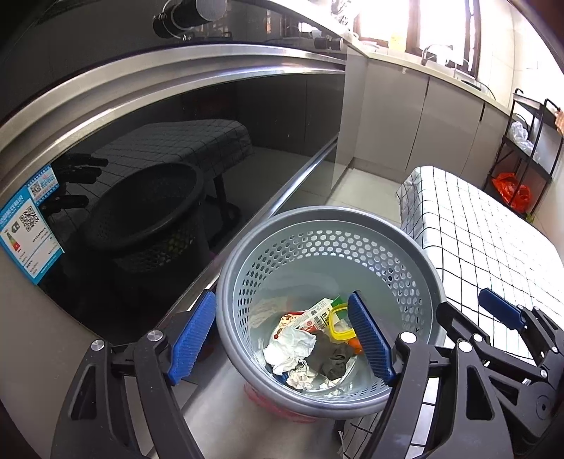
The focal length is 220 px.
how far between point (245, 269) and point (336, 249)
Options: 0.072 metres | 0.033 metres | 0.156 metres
0.156 metres
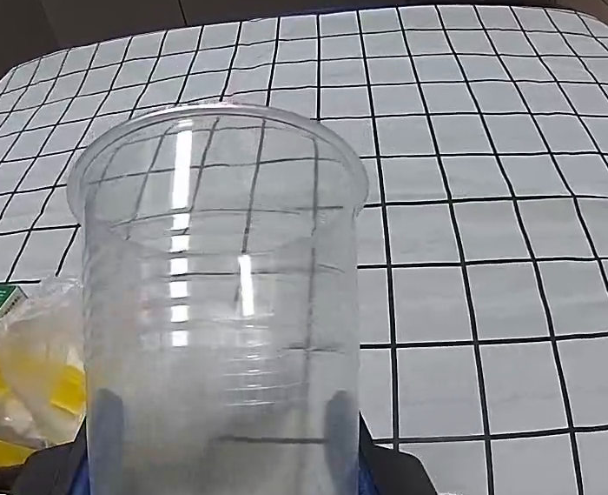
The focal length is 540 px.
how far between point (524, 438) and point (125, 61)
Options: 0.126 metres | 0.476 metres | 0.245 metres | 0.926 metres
0.476 metres
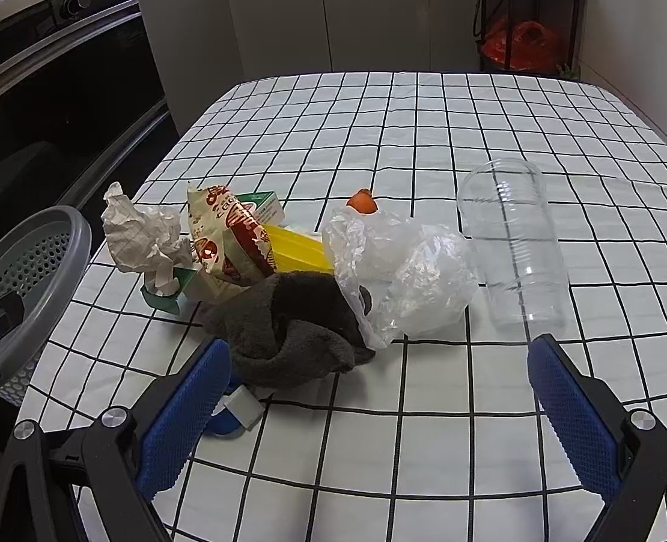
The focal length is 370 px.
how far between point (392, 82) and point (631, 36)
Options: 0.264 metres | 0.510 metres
0.510 metres
